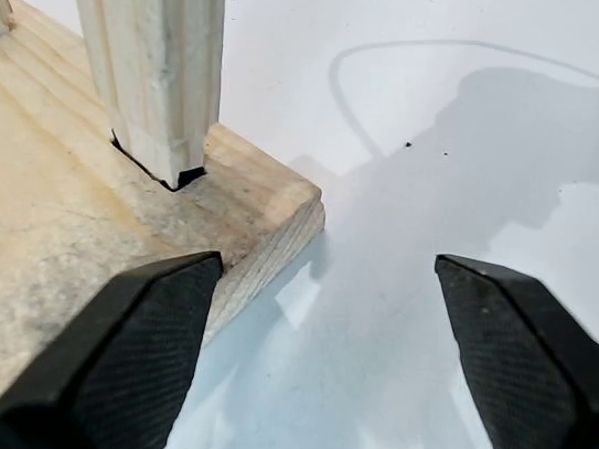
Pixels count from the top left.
Q1. What's the distance from my viewpoint to the point at (522, 320)?
A1. 58 mm

Q2. For the point at (180, 301) and the point at (287, 119), which is farther from the camera?
A2. the point at (287, 119)

Q3. Tell me the distance between the camera and the point at (173, 241).
A3. 102 mm

Q4. How far from the point at (136, 341) is the point at (522, 320)?
A4. 71 mm

Q5. need distance the point at (173, 241) to the point at (6, 356)
A5. 47 mm

Q6. I need to know: is the point at (323, 444) nearer the camera than the point at (136, 341) is?
A6. no

Q7. please estimate depth for the point at (6, 356)
A7. 85 mm

Q8. Determine the distance from the point at (323, 444) to the point at (180, 301).
A8. 68 mm

